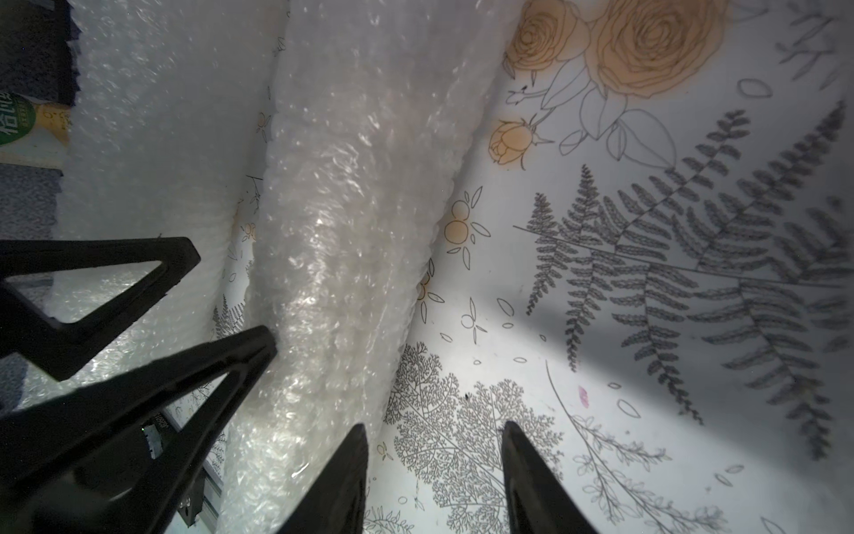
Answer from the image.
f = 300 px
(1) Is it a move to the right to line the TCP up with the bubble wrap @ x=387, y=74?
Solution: no
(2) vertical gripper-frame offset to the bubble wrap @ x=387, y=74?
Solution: up: 3.8 inches
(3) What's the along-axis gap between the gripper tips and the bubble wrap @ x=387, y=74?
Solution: 2.3 inches
